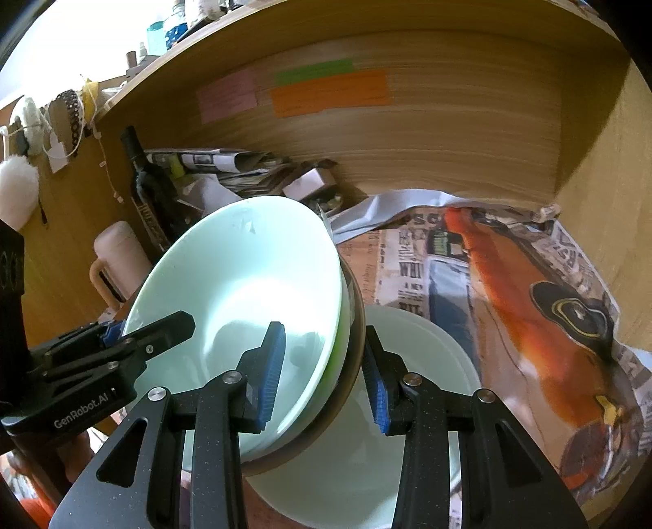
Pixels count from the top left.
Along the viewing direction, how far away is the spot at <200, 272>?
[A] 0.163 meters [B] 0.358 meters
[A]
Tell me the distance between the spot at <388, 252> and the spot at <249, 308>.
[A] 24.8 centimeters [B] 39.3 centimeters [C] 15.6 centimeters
[A]
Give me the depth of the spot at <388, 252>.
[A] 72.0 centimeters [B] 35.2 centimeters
[B]
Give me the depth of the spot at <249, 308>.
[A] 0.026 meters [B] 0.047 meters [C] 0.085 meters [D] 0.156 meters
[D]
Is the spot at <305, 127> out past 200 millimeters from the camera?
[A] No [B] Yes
[B]
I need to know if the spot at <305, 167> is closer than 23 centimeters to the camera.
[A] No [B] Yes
[A]
